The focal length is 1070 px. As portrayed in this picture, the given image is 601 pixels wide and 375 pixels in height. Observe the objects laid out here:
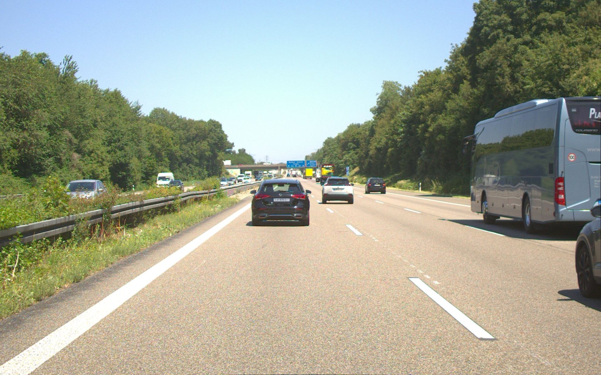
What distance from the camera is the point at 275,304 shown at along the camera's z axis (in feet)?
41.9

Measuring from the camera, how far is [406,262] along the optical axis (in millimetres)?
18812

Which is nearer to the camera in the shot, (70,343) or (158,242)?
(70,343)

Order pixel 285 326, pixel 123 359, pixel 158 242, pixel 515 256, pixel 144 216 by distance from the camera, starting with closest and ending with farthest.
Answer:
pixel 123 359 < pixel 285 326 < pixel 515 256 < pixel 158 242 < pixel 144 216

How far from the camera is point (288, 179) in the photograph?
31380mm

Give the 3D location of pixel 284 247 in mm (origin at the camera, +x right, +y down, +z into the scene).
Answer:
(-291, 1338, 22452)

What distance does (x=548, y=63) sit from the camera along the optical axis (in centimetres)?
7048

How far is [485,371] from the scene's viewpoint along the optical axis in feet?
27.4

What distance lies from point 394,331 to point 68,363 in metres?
3.37

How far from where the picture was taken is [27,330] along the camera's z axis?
1057 centimetres

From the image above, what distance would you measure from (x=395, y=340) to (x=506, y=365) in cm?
157

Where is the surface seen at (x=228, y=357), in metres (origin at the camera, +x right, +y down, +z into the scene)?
(-0.59, 1.45, 9.01)

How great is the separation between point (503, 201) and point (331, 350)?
24823mm

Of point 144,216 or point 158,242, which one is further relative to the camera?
point 144,216

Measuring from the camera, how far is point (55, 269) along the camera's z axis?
16.1 m

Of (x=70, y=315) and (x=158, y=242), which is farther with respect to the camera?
(x=158, y=242)

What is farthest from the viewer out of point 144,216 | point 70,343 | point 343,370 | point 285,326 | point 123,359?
point 144,216

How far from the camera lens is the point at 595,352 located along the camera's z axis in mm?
9409

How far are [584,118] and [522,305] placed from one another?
12386 millimetres

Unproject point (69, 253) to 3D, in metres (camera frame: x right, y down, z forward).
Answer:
(-3.71, 1.13, 17.34)

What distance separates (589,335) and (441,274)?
20.1 ft

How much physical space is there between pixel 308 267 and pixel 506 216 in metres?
16.2

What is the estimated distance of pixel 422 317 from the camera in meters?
11.6
